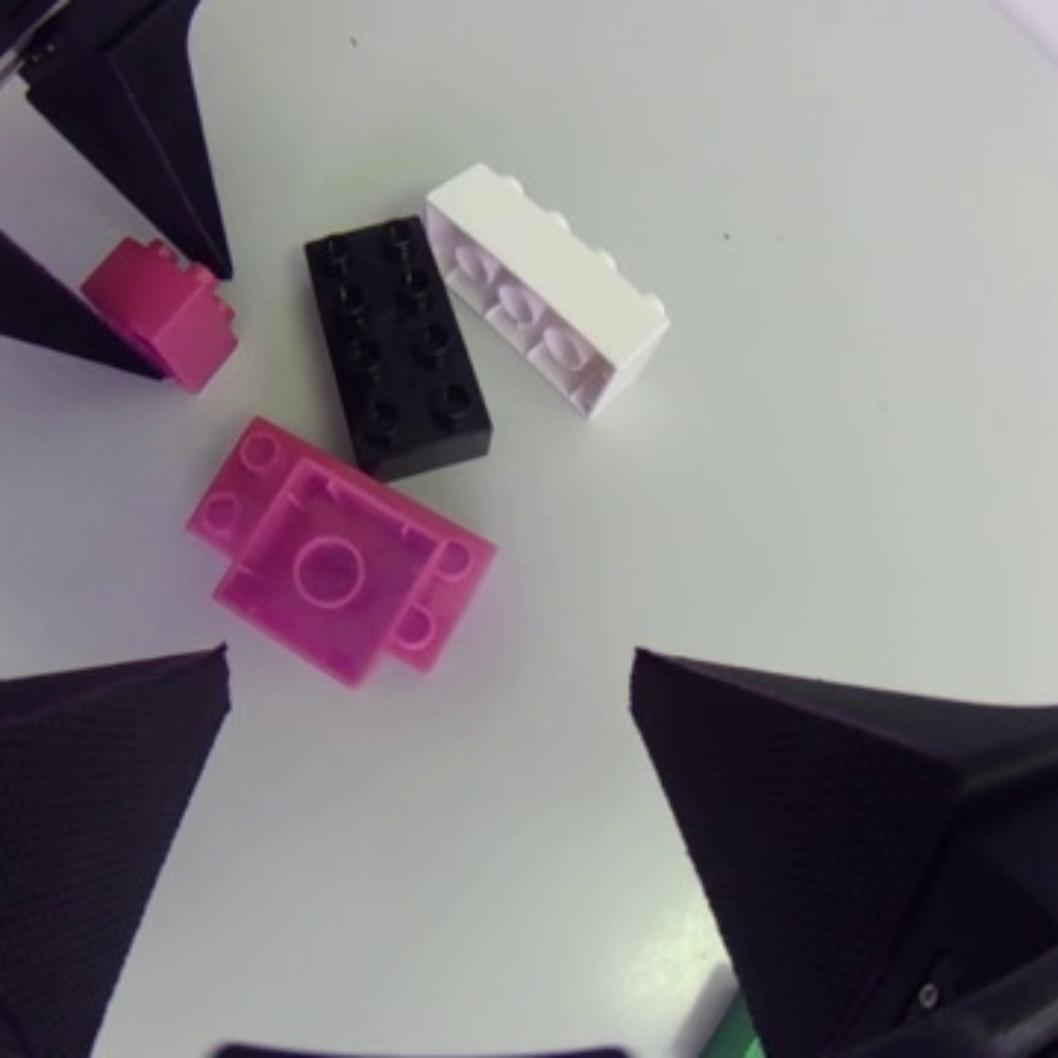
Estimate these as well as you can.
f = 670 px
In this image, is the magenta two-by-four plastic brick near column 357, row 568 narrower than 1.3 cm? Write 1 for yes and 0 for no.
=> 0
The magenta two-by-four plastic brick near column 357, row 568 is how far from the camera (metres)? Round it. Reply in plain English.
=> From where the picture was taken, the magenta two-by-four plastic brick near column 357, row 568 is about 0.12 m away.
